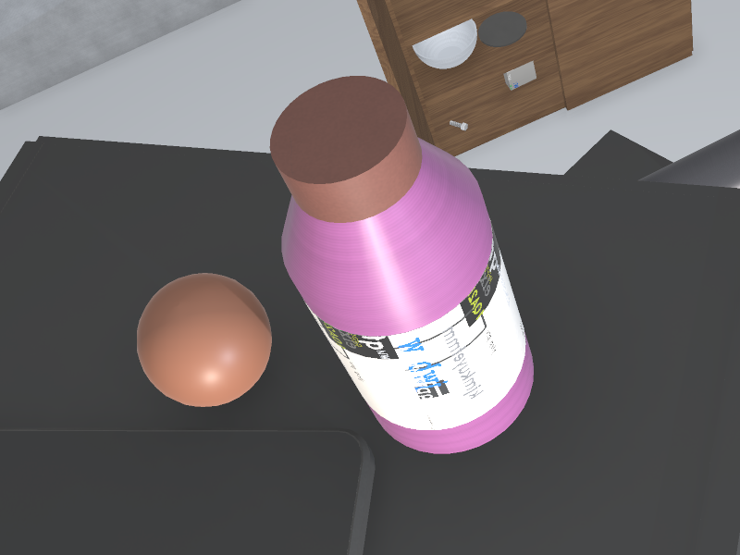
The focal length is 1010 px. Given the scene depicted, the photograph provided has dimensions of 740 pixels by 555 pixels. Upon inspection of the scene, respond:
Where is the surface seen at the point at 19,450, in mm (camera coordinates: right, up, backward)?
(-108, -53, -313)

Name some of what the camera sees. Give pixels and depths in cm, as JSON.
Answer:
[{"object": "bottle", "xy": [400, 267], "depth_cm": 21.8}]

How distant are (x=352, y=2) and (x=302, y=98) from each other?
2500mm

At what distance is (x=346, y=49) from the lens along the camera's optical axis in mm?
2527

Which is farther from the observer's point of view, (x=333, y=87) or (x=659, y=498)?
(x=659, y=498)

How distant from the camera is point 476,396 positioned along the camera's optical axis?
260mm

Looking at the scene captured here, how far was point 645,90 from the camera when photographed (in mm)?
2176

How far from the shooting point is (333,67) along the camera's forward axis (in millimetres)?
2504

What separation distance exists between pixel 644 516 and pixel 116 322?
0.604 feet

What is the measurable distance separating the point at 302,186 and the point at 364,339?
45mm

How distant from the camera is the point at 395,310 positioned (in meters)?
0.22

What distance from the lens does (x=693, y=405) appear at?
10.57 inches

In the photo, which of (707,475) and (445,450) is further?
(445,450)

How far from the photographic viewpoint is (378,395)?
10.26 inches

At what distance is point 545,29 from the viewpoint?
2.10 m

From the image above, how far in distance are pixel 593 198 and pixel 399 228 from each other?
0.12 m

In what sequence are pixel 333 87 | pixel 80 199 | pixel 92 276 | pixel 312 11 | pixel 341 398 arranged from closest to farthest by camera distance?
pixel 333 87 → pixel 341 398 → pixel 92 276 → pixel 80 199 → pixel 312 11

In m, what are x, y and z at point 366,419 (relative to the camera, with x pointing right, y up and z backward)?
(-0.001, -0.041, -0.294)
